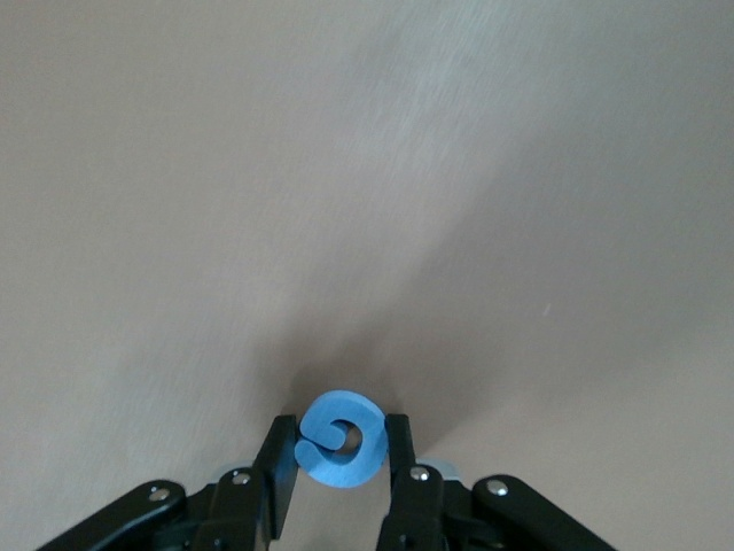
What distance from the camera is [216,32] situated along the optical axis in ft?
0.496

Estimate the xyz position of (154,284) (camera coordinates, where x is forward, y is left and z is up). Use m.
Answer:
(0.156, 0.076, -0.002)

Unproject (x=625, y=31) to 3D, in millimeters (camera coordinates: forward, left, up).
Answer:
(152, -89, 85)

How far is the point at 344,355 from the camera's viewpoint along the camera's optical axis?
0.158 meters

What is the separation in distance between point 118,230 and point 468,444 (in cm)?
14.6

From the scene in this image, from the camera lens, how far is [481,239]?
0.156m

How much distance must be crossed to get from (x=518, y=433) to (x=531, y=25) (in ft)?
0.470

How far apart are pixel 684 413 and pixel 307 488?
13.9cm

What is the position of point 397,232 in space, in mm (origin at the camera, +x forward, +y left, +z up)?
(155, -10, 16)

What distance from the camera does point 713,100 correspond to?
154 millimetres

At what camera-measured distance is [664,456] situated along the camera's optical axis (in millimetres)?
161

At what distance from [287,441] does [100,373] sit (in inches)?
2.88

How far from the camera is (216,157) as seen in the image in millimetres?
153

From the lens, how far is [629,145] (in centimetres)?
15.4

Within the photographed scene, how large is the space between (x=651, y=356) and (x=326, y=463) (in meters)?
0.122

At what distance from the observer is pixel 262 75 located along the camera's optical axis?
0.499 feet

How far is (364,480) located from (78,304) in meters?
0.118

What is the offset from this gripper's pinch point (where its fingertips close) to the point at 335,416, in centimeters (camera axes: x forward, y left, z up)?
(-1.3, 0.1, 1.3)

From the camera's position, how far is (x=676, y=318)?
15.8cm

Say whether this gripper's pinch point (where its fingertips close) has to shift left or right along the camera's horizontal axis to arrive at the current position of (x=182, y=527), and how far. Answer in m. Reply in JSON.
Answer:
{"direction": "left", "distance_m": 0.033}

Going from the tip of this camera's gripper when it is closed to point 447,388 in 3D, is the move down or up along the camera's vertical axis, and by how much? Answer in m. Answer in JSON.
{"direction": "up", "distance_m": 0.020}

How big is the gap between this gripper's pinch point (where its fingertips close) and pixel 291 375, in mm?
30
